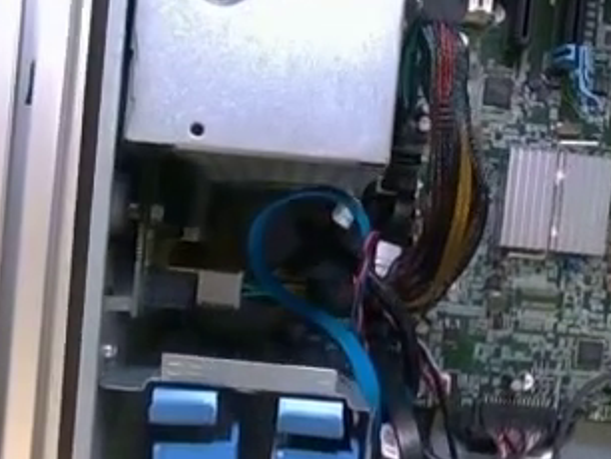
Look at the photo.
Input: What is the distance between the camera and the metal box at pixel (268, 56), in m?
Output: 0.187m.
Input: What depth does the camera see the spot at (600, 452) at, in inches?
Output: 13.4in.
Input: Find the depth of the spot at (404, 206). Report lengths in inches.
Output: 12.0in.
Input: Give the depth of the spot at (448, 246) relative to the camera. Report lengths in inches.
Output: 10.3in.
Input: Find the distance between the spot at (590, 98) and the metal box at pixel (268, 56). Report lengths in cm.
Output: 19.1cm.
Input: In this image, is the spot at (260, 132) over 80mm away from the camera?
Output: Yes.
